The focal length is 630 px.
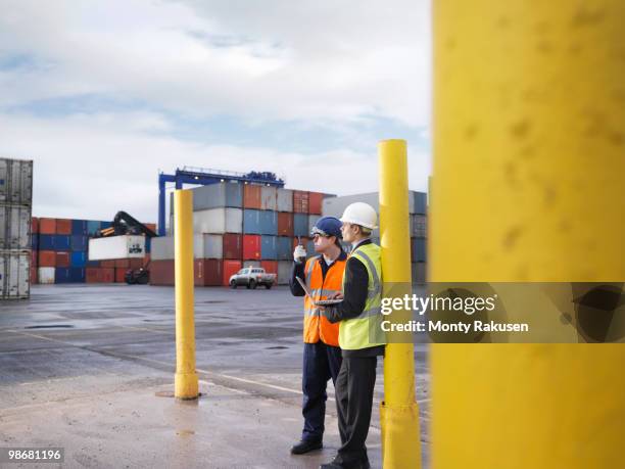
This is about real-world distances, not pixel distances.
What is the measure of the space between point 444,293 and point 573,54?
1.22ft

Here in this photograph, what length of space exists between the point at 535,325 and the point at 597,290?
0.09 m

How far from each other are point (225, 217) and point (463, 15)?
52411mm

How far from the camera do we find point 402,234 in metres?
3.56

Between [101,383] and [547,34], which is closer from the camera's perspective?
[547,34]

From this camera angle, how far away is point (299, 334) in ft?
43.4

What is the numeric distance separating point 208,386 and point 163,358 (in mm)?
2840

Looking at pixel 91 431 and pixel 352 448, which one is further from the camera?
pixel 91 431

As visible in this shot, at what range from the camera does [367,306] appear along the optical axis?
3.84m

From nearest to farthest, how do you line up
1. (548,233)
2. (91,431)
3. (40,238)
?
(548,233), (91,431), (40,238)

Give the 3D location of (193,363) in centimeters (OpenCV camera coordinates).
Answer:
(-119, 128, 628)

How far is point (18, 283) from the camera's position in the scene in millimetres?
27297

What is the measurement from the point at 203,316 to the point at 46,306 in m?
8.47

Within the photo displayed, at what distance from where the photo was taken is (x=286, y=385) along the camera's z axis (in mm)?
7305

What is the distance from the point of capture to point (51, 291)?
40438 mm

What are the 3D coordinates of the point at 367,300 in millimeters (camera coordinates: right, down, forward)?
(330, 402, 3811)

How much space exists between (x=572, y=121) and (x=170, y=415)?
5.39 meters

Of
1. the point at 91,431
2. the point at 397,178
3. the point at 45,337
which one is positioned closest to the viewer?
the point at 397,178

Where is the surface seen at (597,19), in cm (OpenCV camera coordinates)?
(38, -29, 84)

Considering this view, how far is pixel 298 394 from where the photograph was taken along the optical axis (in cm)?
669

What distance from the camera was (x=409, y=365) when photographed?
3.57 meters

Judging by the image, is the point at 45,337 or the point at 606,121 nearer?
the point at 606,121

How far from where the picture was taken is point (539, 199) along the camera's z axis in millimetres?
834
